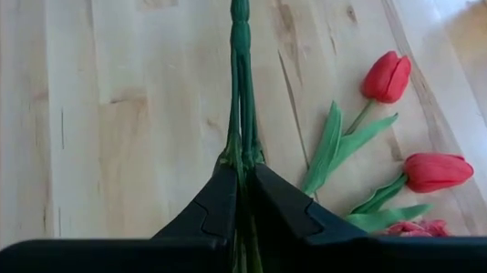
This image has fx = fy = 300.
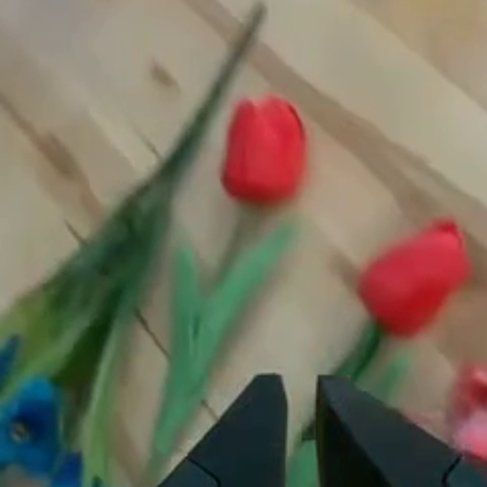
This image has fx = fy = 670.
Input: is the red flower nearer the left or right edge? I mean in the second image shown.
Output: right
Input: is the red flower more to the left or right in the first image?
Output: right
